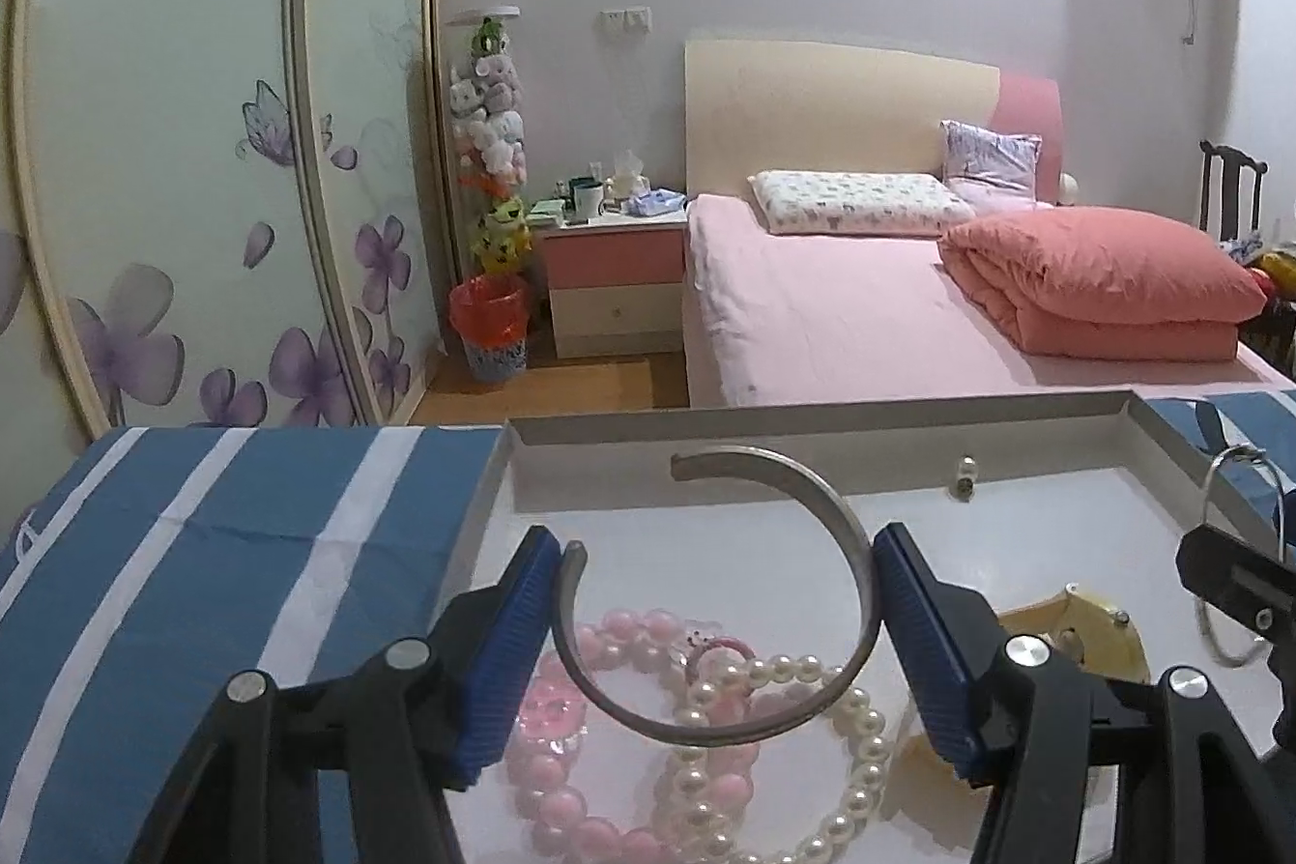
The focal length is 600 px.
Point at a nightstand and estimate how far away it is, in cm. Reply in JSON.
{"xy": [616, 272], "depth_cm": 180.8}
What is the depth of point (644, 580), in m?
0.215
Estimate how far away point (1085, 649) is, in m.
0.145
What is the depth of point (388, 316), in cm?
152.6
